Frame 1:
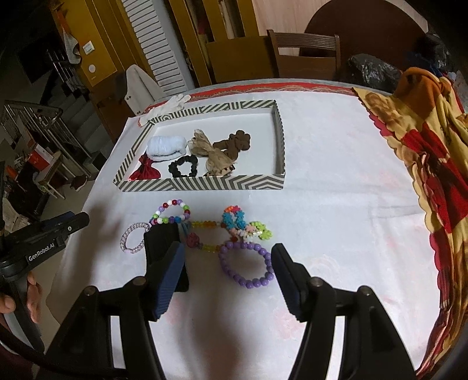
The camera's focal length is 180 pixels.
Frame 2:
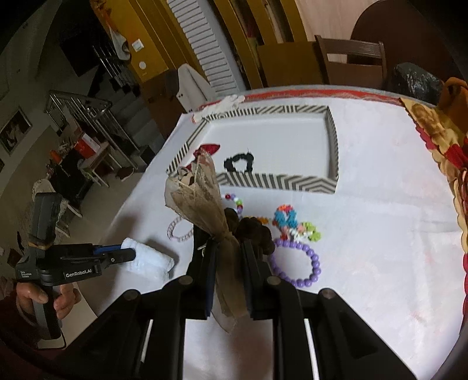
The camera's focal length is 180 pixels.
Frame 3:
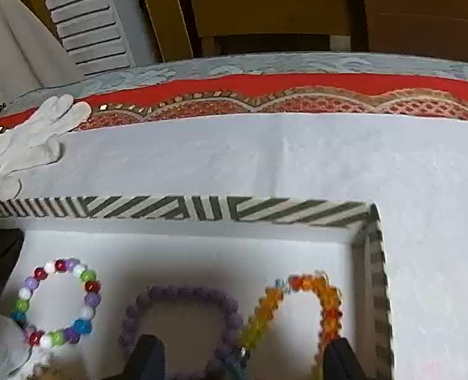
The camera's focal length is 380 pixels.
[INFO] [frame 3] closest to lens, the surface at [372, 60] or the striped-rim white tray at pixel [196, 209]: The striped-rim white tray at pixel [196, 209].
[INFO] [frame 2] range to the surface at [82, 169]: 2162 mm.
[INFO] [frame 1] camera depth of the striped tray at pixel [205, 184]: 280 mm.
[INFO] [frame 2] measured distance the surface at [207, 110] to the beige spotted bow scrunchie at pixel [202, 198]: 547 mm.
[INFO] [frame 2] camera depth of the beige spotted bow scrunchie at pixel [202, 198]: 114 mm.
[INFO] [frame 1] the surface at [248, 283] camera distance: 200 mm.
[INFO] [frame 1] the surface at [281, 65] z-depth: 679 mm.
